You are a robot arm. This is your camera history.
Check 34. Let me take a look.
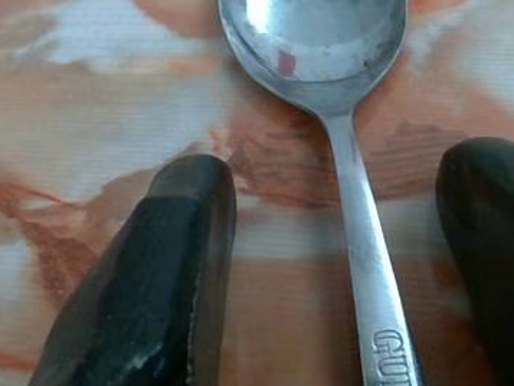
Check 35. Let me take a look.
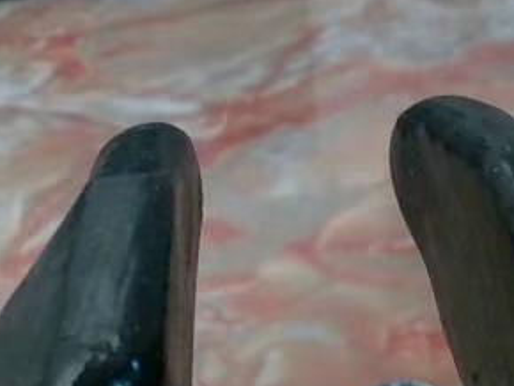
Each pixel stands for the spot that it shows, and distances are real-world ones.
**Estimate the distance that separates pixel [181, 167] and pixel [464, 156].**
Straight line: 3.2 centimetres.

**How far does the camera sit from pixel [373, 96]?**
It's about 44.3 centimetres away.

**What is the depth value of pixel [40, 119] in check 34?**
13.0 centimetres, roughly.

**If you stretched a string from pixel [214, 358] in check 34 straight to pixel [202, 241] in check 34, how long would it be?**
Around 1.8 centimetres.

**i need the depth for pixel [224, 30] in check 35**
About 60.0 centimetres from the camera.

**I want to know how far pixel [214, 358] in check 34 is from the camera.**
Roughly 8.3 centimetres from the viewpoint.

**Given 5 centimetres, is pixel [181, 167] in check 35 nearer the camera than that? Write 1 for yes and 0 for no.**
0

